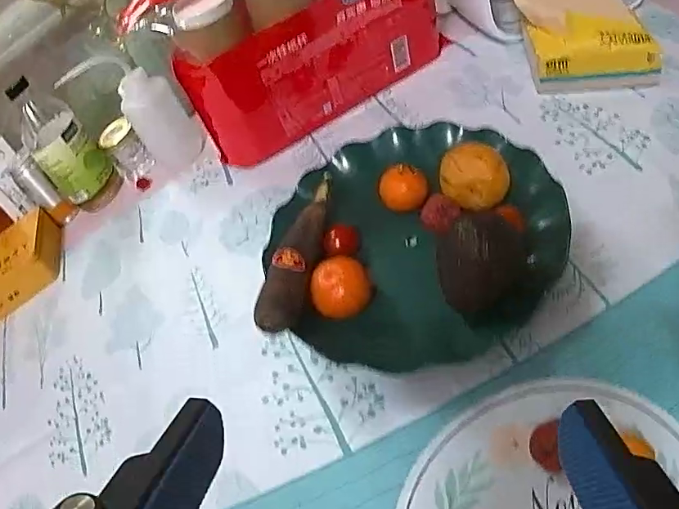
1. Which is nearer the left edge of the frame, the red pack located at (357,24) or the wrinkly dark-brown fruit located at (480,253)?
The red pack
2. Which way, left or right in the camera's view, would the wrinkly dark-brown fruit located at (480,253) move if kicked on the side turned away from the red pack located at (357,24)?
Left
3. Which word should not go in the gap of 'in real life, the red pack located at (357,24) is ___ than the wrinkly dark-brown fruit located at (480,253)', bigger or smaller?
Smaller
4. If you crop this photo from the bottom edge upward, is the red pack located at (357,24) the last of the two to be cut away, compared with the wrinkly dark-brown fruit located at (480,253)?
Yes
